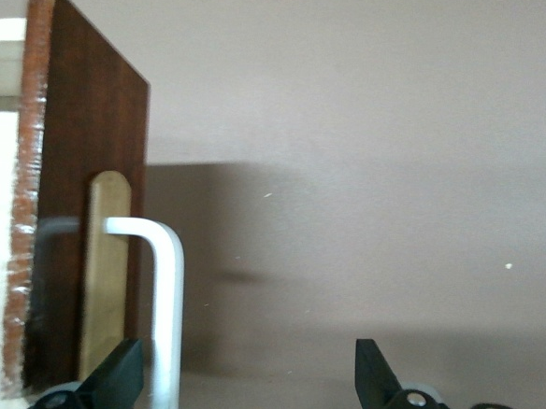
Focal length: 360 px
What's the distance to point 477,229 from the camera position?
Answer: 0.268 m.
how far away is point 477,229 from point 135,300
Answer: 0.241 m.
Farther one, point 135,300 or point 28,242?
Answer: Point 135,300.
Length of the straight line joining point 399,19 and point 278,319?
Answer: 0.261 m.
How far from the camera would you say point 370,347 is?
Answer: 0.137 m.
